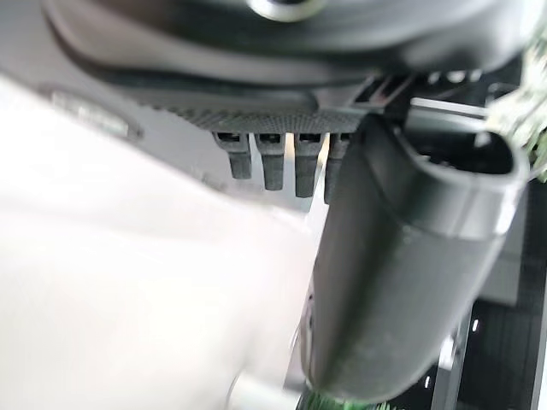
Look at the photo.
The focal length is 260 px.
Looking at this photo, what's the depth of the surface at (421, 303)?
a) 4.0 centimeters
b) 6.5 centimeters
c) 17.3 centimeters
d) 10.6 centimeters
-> b)
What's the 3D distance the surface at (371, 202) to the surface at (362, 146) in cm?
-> 1.4 centimeters
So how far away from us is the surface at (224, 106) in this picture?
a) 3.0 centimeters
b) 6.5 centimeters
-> b)
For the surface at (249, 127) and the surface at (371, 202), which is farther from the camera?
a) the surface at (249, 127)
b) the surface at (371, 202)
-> a)
